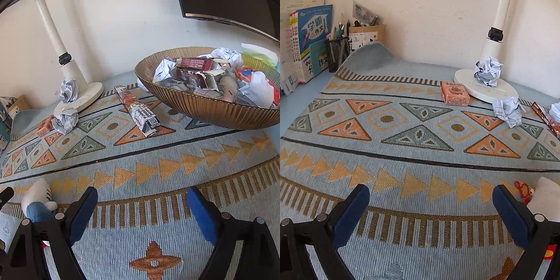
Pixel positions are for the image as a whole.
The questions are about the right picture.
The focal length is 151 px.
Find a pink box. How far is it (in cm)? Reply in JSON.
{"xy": [455, 93], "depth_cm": 23.9}
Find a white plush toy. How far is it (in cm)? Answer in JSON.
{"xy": [549, 203], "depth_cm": 10.5}
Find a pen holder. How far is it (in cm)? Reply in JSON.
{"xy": [337, 52], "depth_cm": 29.5}
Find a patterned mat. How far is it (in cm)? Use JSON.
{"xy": [407, 150], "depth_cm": 17.0}
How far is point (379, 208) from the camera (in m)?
0.12
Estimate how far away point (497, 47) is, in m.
0.26
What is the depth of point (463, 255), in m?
0.10
